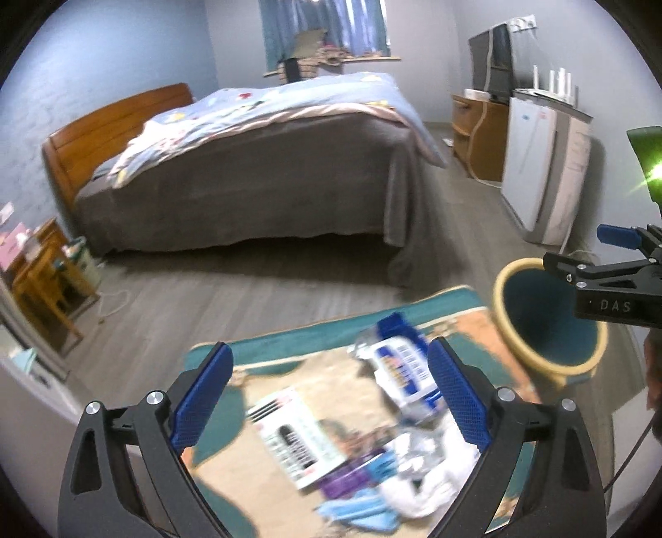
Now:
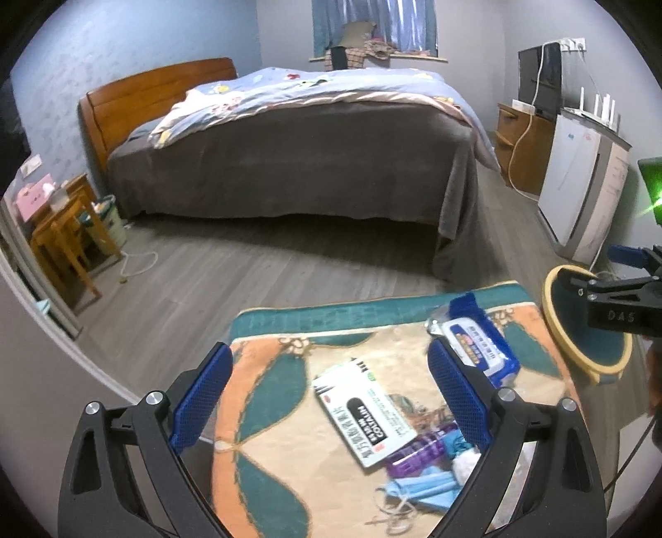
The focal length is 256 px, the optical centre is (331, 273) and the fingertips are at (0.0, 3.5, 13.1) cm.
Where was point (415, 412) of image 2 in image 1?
[348, 436]
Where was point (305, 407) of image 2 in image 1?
[244, 434]
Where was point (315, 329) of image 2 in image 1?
[252, 360]
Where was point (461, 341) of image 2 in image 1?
[388, 363]
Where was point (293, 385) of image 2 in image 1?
[234, 414]
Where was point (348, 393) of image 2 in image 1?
[280, 421]
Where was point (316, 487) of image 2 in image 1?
[261, 506]
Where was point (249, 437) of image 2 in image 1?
[202, 462]
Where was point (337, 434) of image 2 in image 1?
[271, 459]
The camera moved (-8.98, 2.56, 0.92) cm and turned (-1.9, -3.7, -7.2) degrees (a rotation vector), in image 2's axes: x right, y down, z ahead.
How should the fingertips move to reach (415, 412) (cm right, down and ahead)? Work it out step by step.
Same point in image 1: (348, 436)
Lens distortion: too large to triangulate
Estimated depth ≈ 26.8 cm
Right of the camera ≈ 10.3 cm
Down from the camera ≈ 17.1 cm
Offset = (right, down, depth) - fingertips = (10.3, 17.1, 26.8) - (0.0, 3.5, 13.1) = (10.3, 13.6, 13.7) cm
Between the fingers? no
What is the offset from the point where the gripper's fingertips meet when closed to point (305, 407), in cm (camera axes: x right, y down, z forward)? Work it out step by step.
Same point in image 1: (244, 434)
Lens distortion: too large to triangulate
Estimated depth ≈ 28.6 cm
Right of the camera ≈ -3.3 cm
Down from the camera ≈ 16.8 cm
Offset = (right, down, depth) - fingertips = (-3.3, 16.8, 28.6) - (0.0, 3.5, 13.1) = (-3.3, 13.3, 15.5) cm
Between the fingers? no
